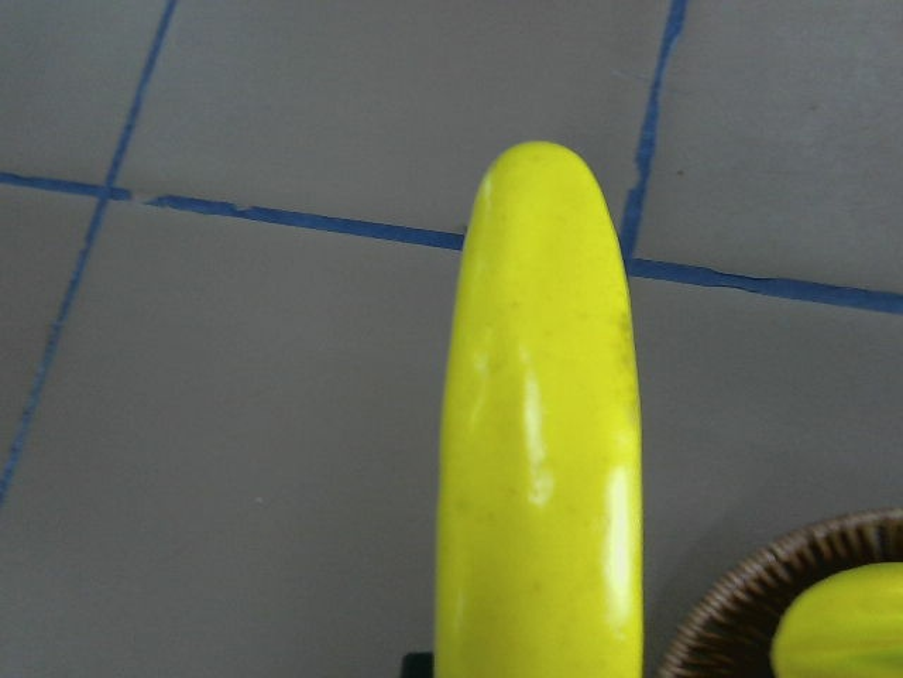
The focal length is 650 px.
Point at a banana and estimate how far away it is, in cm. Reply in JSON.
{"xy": [541, 512], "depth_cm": 11.2}
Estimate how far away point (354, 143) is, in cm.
44.0
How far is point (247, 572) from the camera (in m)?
0.392
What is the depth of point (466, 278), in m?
0.145
